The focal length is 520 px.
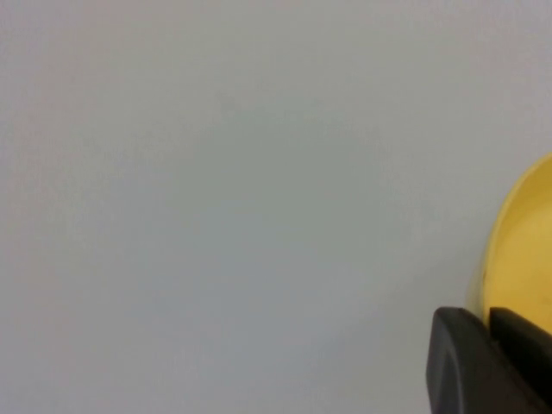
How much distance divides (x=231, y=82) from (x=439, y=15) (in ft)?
0.458

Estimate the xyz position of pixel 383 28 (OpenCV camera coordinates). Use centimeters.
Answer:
(6.5, -11.4, 32.7)

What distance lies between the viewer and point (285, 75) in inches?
12.72

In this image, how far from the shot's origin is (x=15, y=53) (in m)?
0.311

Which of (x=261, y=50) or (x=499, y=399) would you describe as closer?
(x=499, y=399)

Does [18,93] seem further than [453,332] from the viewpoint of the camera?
Yes

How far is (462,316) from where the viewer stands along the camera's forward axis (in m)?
0.106

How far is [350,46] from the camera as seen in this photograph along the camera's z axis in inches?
12.83

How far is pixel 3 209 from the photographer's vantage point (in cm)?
31.3

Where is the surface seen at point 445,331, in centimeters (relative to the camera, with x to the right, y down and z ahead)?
(3.4, 2.4, 10.7)

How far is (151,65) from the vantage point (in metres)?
0.318

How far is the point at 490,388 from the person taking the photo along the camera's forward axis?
81mm

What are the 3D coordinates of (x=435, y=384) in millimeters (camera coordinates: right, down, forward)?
(34, 37, 114)

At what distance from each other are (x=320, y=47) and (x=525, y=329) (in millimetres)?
257

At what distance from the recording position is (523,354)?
96 mm

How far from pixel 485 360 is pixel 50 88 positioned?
0.298m

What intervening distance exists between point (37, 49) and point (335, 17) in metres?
0.180

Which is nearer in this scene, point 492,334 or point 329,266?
point 492,334

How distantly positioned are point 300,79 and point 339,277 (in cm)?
12.5

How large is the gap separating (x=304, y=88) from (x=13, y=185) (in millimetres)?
184

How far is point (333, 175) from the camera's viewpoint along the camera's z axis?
32.6 centimetres
